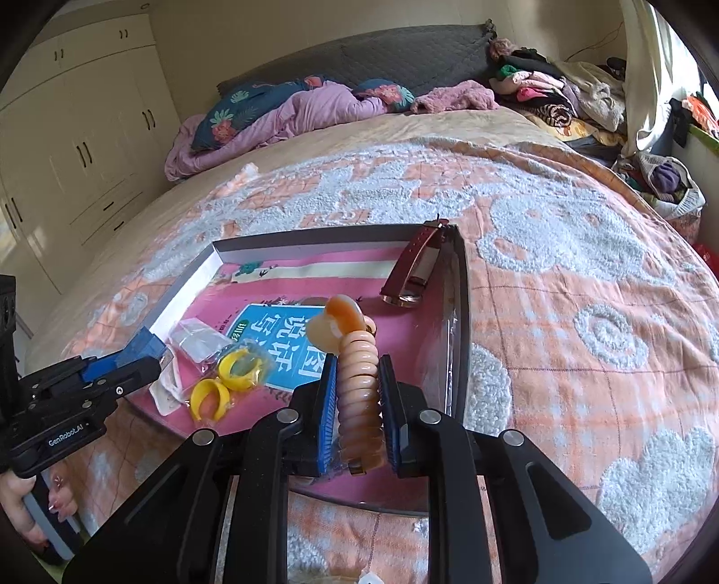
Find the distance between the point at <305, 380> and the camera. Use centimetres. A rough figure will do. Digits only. 19
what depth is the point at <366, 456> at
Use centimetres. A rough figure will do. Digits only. 9
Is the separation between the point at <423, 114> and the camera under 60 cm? No
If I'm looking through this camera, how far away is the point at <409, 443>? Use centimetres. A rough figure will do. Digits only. 7
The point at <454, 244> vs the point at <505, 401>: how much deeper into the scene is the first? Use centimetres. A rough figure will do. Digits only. 9
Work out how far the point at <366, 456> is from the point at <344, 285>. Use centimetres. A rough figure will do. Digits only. 19
